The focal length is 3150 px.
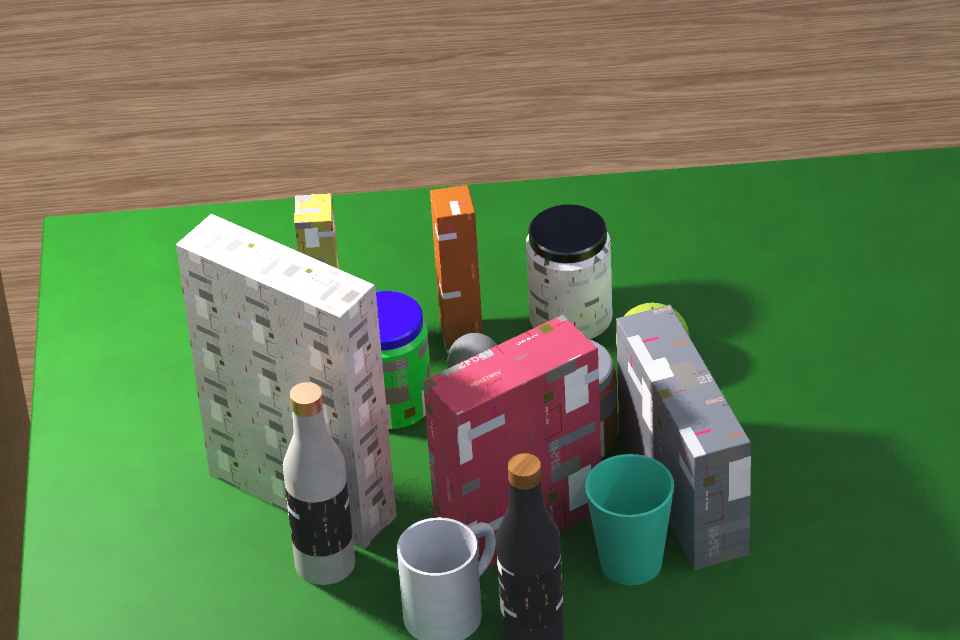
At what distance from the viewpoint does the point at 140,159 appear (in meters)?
4.776

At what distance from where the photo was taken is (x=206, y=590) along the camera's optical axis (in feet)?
10.186

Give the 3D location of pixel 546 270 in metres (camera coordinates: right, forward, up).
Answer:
(0.069, 3.282, 0.052)

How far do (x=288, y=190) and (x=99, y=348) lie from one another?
1350 millimetres

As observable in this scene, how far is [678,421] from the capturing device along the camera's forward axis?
3.028m

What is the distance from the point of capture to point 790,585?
3.073 metres

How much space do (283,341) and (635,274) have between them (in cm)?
55.6

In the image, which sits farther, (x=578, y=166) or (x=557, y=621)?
(x=578, y=166)

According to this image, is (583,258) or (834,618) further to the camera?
(583,258)

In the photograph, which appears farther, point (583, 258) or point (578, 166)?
point (578, 166)

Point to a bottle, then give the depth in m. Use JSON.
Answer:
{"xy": [317, 493], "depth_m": 3.019}

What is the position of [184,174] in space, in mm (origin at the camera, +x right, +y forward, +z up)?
(-445, 4744, 219)

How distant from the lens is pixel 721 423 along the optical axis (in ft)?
9.917

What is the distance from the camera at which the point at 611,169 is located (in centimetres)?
470.5

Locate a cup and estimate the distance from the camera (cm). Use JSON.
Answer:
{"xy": [630, 515], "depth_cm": 300.3}

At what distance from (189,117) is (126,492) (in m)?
1.708

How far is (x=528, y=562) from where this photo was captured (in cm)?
292.8

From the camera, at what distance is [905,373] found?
10.793 feet

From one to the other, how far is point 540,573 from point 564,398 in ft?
0.605
